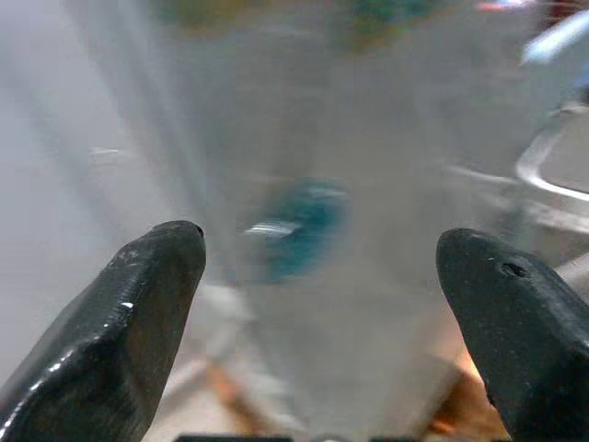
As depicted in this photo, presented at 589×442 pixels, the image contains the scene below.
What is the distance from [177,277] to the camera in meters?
0.082

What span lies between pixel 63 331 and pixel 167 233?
0.033m

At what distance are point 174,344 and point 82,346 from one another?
2.9cm

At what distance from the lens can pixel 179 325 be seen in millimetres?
86

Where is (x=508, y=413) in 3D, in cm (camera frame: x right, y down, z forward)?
(3.9, 3.6, 6.8)

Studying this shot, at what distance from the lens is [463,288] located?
8.8cm

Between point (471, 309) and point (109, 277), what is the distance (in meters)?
0.075

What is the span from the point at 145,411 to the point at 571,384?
70mm

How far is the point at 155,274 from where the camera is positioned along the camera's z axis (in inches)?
2.79

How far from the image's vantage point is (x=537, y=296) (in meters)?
0.066

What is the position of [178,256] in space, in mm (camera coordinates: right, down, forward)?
(-26, 8, 83)

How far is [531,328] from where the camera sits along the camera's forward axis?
66 millimetres

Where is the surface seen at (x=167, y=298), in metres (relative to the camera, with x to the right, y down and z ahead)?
(-0.026, 0.016, 0.075)

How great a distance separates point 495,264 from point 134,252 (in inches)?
2.88

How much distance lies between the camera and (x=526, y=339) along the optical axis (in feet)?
0.219

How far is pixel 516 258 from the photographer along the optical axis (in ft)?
0.242

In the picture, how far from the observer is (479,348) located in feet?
0.261
